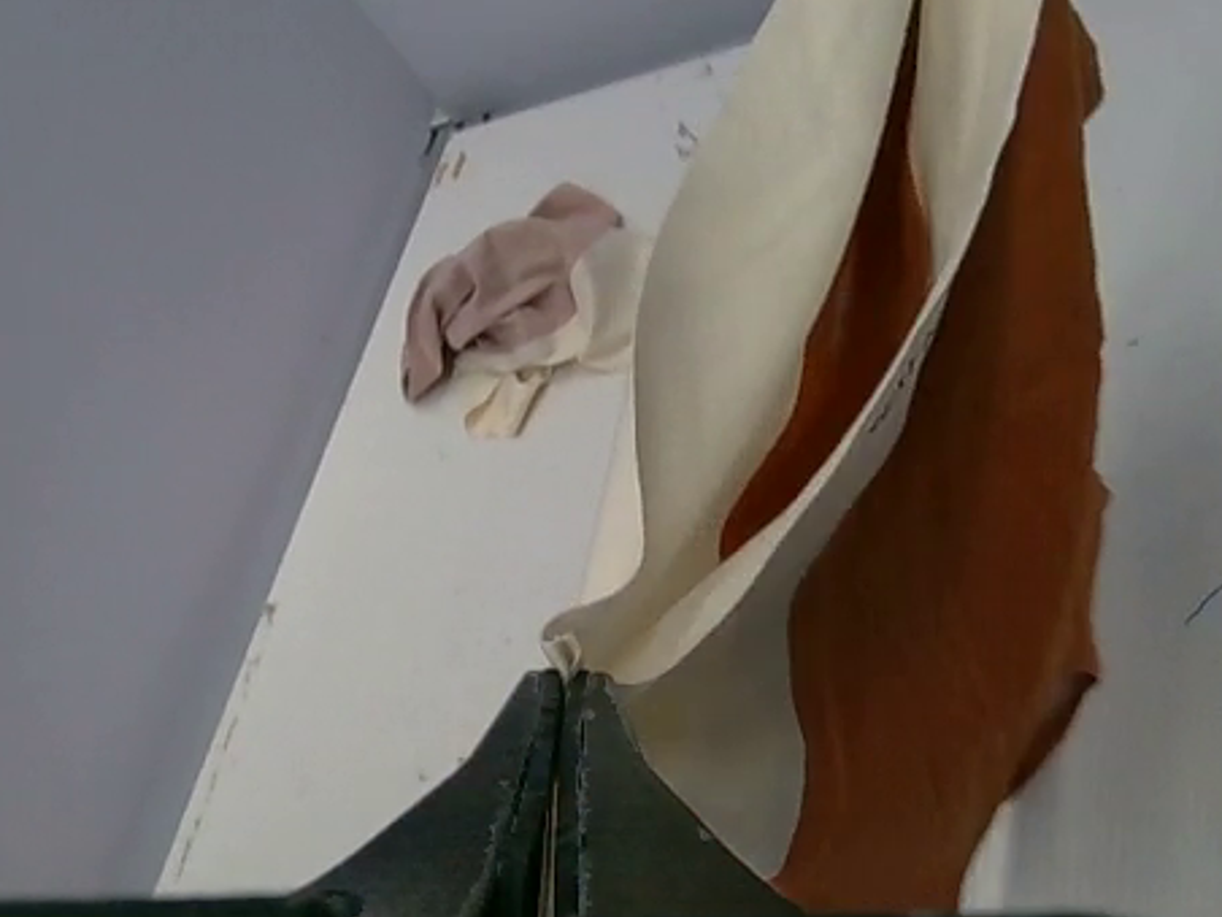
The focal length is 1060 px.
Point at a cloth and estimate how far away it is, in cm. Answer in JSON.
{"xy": [509, 307], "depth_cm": 65.5}
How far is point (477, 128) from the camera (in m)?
0.87
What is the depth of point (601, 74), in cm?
86.3
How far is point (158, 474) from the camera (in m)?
0.68
